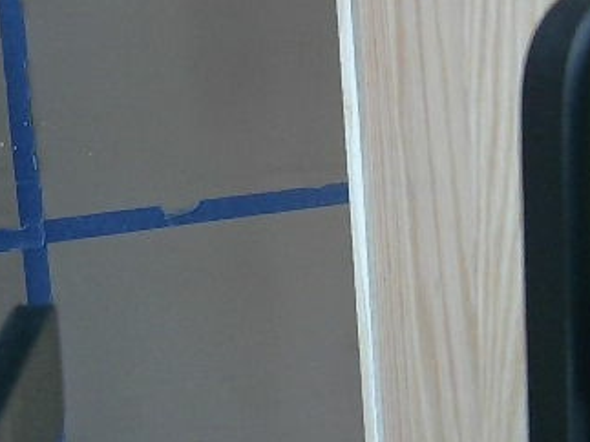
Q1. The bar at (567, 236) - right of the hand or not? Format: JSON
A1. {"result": true}

